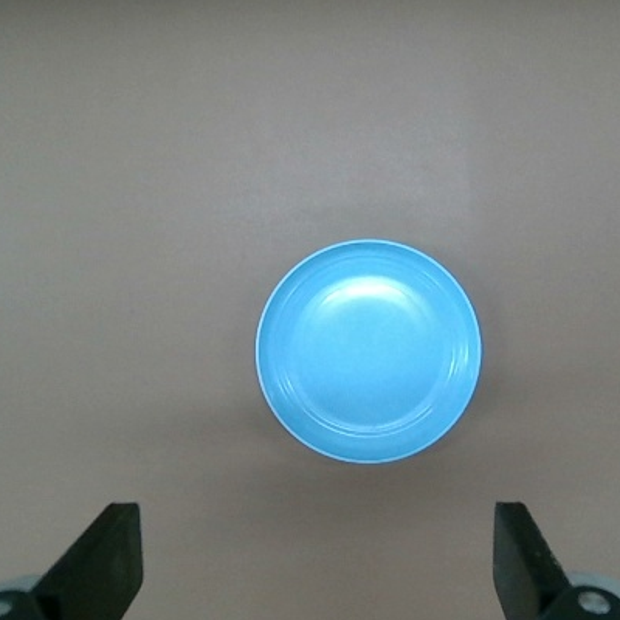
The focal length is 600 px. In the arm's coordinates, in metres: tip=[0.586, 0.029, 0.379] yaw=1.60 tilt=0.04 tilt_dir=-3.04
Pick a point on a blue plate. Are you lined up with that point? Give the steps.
Blue plate: pixel (369, 351)
Where the gripper would land: (347, 338)
Error right in the image ≈ 0.020 m
Error up in the image ≈ -0.013 m
Image right, in the arm's axes = (cos(yaw), sin(yaw)) = (cos(1.60), sin(1.60)) = (-0.029, 1.000)
Image up, in the arm's axes = (-sin(yaw), cos(yaw)) = (-1.000, -0.029)
Move = error right * image right + error up * image up = 0.020 * (-0.029, 1.000) + (-0.013) * (-1.000, -0.029) = (0.012, 0.020) m
Target = tip + move = (0.586, 0.029) + (0.012, 0.020) = (0.598, 0.049) m
Distance to move = sqrt(0.012^2 + 0.020^2) = 0.023 m
Lined up (within 0.02 m)? 0.023 >= 0.02, so no
